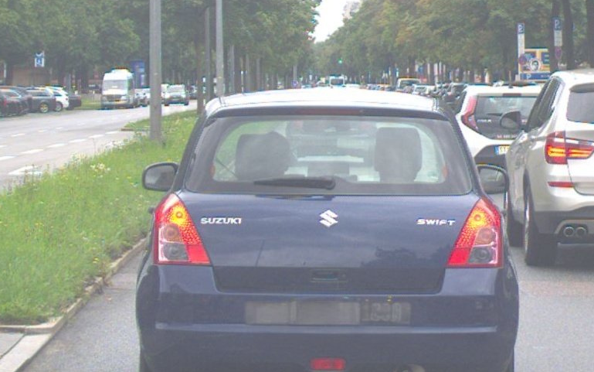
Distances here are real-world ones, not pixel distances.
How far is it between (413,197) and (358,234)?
28cm

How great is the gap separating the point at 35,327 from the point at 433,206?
4.99m

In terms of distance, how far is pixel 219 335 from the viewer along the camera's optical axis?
10836 millimetres

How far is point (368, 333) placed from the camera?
10.8 m

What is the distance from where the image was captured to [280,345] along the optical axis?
10.7m

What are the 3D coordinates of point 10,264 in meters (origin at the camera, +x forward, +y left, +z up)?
(16.71, 1.80, -0.49)

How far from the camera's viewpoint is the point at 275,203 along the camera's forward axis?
10.8 m

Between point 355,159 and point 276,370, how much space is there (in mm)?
911

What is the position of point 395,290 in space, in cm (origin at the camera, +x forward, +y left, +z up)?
(1084, -40, -43)

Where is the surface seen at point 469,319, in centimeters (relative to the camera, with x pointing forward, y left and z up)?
(1086, -71, -54)

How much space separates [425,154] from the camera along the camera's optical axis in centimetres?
1185

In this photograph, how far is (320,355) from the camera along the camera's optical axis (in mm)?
10885

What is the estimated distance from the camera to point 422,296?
10884 millimetres

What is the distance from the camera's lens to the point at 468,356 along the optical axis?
10.8 meters

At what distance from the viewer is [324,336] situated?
1090cm

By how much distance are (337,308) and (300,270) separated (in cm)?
22

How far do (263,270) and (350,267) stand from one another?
0.35 m

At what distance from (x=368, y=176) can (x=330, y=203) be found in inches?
7.7
